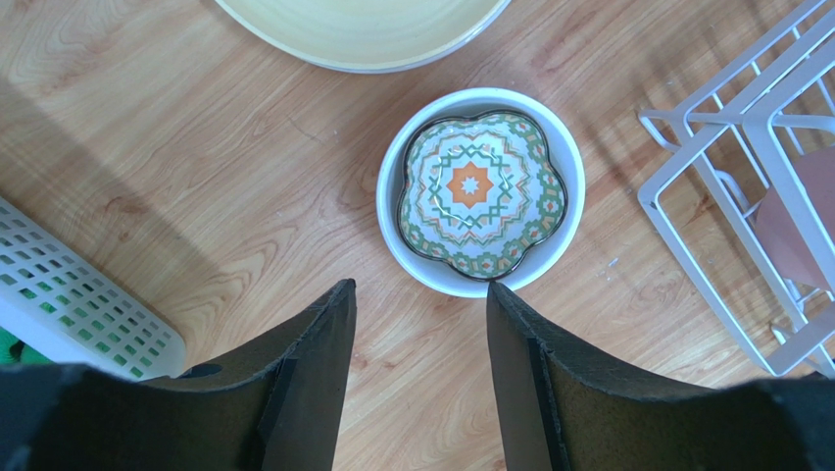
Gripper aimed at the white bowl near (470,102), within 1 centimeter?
No.
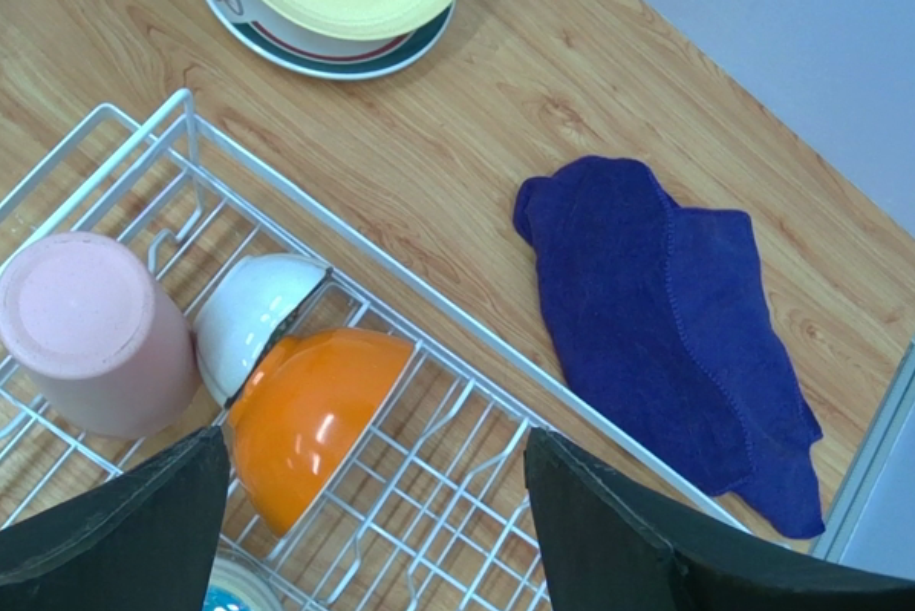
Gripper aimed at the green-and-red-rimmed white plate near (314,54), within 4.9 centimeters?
No.
